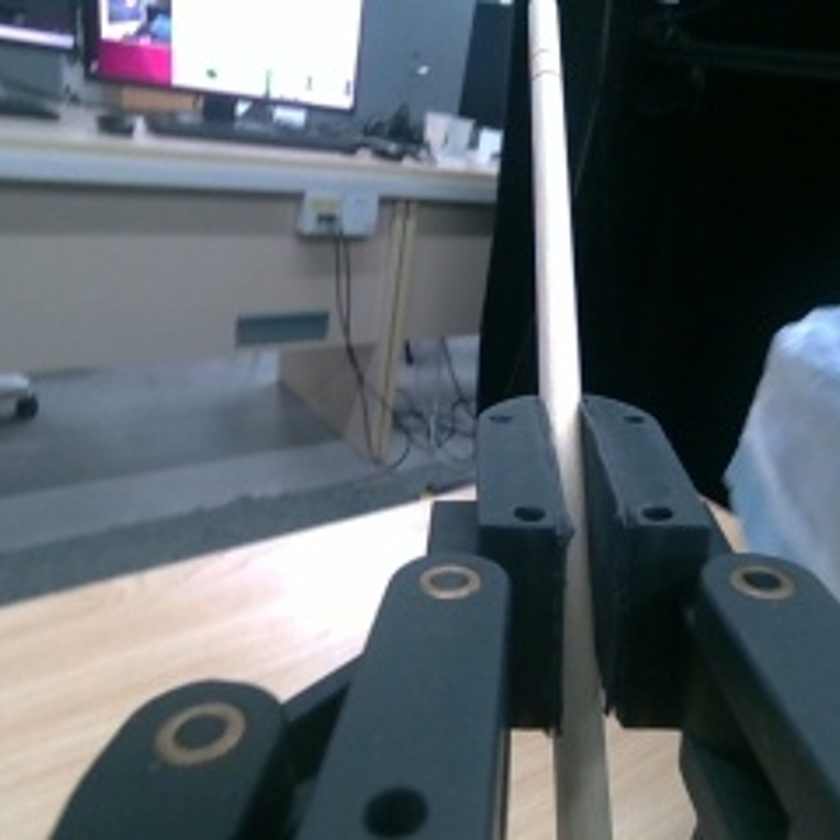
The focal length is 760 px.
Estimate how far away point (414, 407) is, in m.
2.30
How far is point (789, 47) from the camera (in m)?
1.29
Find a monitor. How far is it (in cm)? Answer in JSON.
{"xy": [232, 50], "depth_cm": 166.7}
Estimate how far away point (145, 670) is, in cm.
43.0
